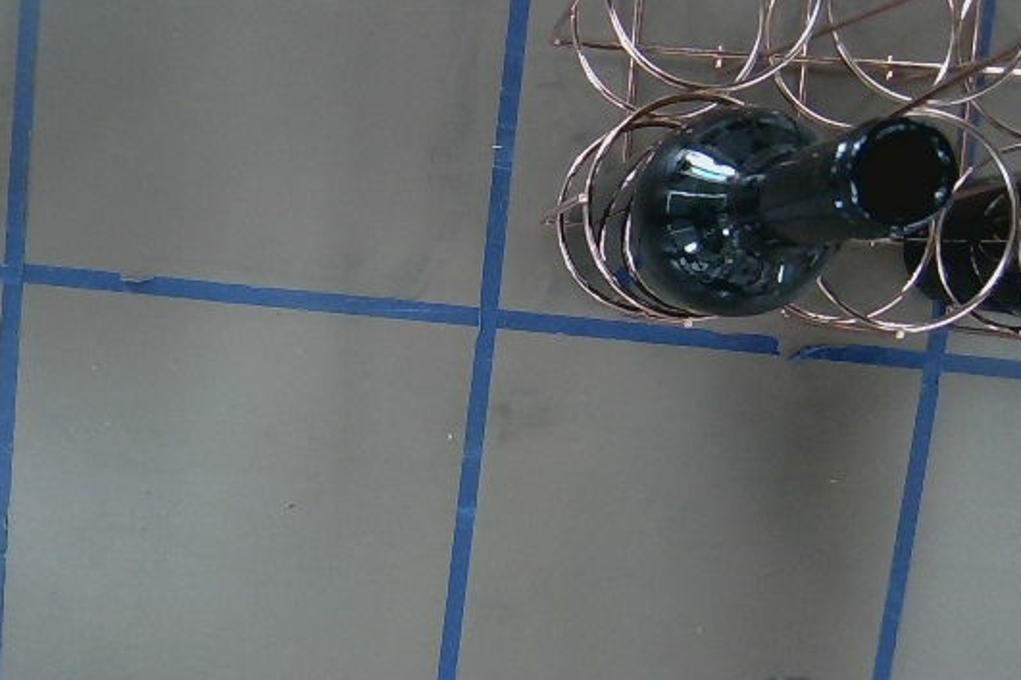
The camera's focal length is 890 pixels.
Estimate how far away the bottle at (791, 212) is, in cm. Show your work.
True span ≈ 5.9 cm
Edges: (786, 304), (797, 124)
Span in the image = √((797 − 786)² + (304 − 124)²) = 180 px
Distance from the camera = focal length × true span ÷ span in the image = 890 × 5.9 ÷ 180 = 29.2 cm
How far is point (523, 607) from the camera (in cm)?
47.9
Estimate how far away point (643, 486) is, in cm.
47.3
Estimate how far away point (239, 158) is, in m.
0.451
